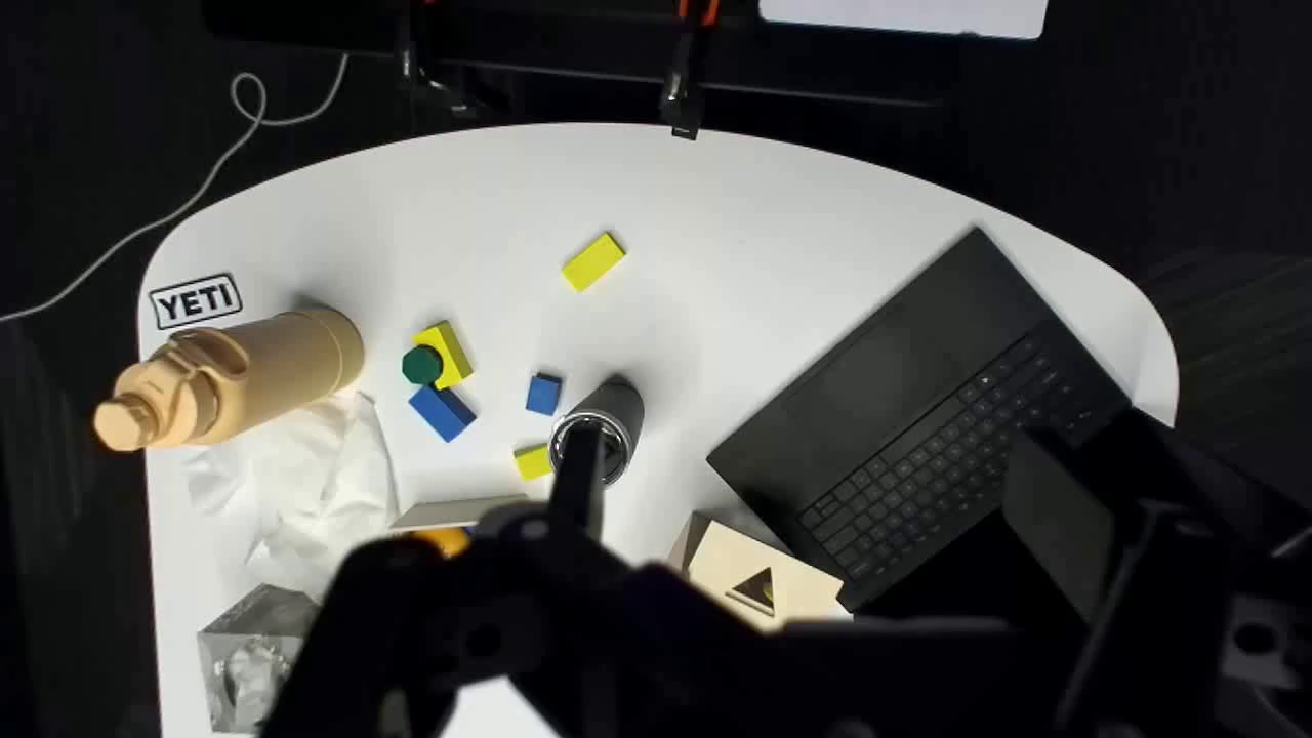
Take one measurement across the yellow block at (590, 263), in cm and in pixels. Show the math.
Physical size ~ 6.3 cm
Opposite edges: (568, 282), (617, 241)
Size in pixels = sqrt((617 - 568)**2 + (282 - 241)**2) = 64 px
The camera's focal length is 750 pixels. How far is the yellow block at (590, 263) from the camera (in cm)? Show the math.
Distance = focal length * physical size / size in pixels = 750 * 6.3 / 64 = 73.8 cm
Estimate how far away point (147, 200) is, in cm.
151.2
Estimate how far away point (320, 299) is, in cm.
78.8
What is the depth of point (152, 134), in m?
1.478
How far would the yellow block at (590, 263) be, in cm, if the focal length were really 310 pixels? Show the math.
Distance = focal length * physical size / size in pixels = 310 * 6.3 / 64 = 30.5 cm
